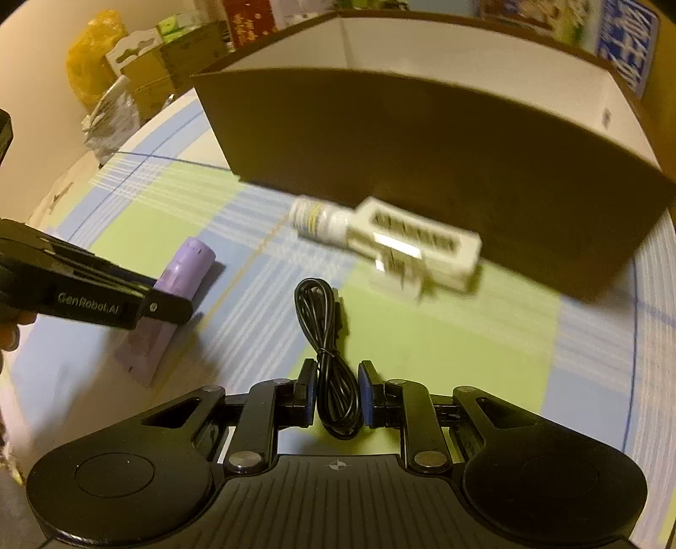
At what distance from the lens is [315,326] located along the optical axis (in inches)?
6.46

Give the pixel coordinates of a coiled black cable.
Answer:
(328, 338)

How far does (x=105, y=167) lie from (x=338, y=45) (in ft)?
1.331

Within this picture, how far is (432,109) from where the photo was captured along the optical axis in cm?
13.4

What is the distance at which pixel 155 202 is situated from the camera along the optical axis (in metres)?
0.298

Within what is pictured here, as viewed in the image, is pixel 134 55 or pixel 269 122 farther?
pixel 134 55

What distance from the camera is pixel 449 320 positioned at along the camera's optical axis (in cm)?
18.5

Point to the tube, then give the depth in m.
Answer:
(182, 270), 0.202 m

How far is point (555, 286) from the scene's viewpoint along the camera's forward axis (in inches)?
7.03

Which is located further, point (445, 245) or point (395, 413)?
point (445, 245)

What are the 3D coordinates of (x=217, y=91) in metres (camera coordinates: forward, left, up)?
(0.196, 0.092, 0.155)

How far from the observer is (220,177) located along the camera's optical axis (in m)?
0.301

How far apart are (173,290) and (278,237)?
3.54 inches

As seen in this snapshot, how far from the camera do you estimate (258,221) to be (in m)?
0.255

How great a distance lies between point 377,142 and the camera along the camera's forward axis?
6.77 inches

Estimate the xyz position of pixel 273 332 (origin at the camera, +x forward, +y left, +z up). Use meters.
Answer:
(0.197, 0.041, -0.025)

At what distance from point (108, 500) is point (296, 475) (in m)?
0.037

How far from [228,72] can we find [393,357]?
222 millimetres
